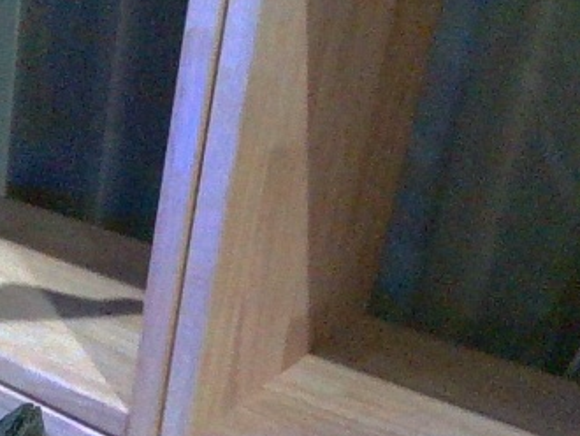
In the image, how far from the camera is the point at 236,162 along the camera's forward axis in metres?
0.344

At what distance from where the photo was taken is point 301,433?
1.344ft

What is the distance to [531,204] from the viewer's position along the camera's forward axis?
2.180ft

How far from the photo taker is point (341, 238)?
51.5 cm

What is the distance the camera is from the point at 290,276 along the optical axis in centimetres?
44.6

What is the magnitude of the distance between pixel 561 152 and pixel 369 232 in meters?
0.209

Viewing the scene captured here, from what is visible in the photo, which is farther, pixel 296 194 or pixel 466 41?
pixel 466 41

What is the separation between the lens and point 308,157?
42.1 cm

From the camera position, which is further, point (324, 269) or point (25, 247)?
point (25, 247)

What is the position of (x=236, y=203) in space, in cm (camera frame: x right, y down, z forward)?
(-2.7, -0.7, 35.5)

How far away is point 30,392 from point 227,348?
0.133m

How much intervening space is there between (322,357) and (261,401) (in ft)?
0.323

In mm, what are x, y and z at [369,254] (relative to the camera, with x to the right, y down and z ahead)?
(67, 31, 592)

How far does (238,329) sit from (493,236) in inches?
14.42

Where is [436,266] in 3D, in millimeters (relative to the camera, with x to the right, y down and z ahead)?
(147, 49, 707)

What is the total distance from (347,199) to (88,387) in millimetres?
219

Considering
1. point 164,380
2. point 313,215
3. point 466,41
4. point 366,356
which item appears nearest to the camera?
point 164,380

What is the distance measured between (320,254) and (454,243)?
0.838 feet

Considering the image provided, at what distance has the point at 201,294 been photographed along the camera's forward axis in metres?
0.358

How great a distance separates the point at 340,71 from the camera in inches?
16.85

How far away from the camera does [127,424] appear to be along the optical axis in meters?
0.391

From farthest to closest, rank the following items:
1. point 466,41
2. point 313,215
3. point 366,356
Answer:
point 466,41 > point 366,356 > point 313,215
